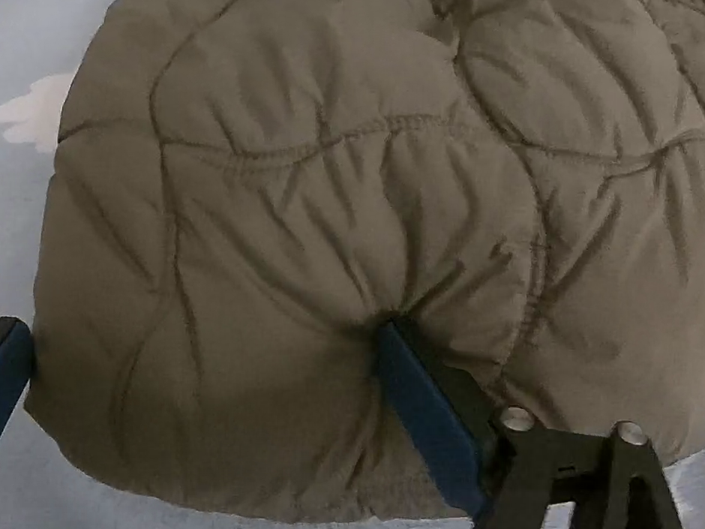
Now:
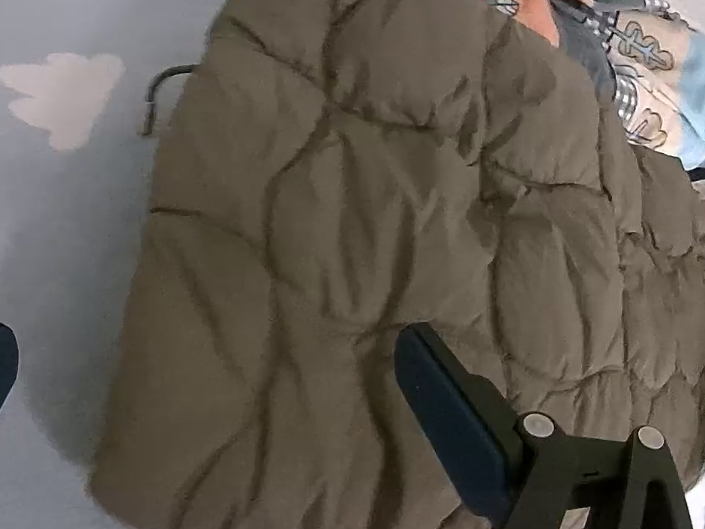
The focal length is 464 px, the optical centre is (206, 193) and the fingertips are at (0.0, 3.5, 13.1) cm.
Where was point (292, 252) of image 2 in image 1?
[178, 112]
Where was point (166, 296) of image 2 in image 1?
[57, 207]
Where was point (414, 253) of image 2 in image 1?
[338, 60]
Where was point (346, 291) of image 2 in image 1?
[256, 125]
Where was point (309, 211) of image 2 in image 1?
[196, 72]
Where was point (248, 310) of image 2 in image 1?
[139, 183]
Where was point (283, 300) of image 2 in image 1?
[172, 160]
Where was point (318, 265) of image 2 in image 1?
[211, 112]
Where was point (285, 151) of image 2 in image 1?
[176, 40]
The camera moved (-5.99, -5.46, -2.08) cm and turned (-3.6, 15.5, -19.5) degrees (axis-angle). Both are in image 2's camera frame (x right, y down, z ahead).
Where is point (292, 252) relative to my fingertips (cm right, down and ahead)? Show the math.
In image 1: (178, 112)
Lens distortion: small
Corrected for the turn = (178, 112) rotated by (3.6, -15.5, 19.5) degrees = (84, 50)
Shift in x = 84 - 292 = -208 px
Pixels from centre = 84 - 206 = -122 px
Depth = (focal length * move right - pixels from centre * move ahead) / shift = (464 * (-5.99) - (-122) * (-2.08)) / (-208) = (-2779.36 - 253.76) / (-208) = -3033.12 / (-208) = 14.6 cm
Right of the camera = (x - centre x) * depth / focal length = (292 - 206) * 14.6 / 464 = 2.7 cm
Down from the camera = (y - centre y) * depth / focal length = (252 - 193) * 14.6 / 464 = 1.9 cm
From the fingertips = (right, down, depth) - fingertips = (2.7, 1.9, 14.6) - (0.0, 3.5, 13.1) = (2.7, -1.6, 1.5) cm
Between the fingers? no
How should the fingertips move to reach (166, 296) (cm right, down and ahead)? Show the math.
In image 1: (57, 207)
Lens distortion: small
Corrected for the turn = (57, 207) rotated by (3.6, -15.5, 19.5) degrees = (-87, 97)
Shift in x = -87 - 166 = -253 px
Pixels from centre = -87 - 206 = -293 px
Depth = (focal length * move right - pixels from centre * move ahead) / shift = (464 * (-5.99) - (-293) * (-2.08)) / (-253) = (-2779.36 - 609.44) / (-253) = -3388.8 / (-253) = 13.4 cm
Right of the camera = (x - centre x) * depth / focal length = (166 - 206) * 13.4 / 464 = -1.2 cm
Down from the camera = (y - centre y) * depth / focal length = (296 - 193) * 13.4 / 464 = 3.0 cm
From the fingertips = (right, down, depth) - fingertips = (-1.2, 3.0, 13.4) - (0.0, 3.5, 13.1) = (-1.2, -0.5, 0.3) cm
Between the fingers? yes
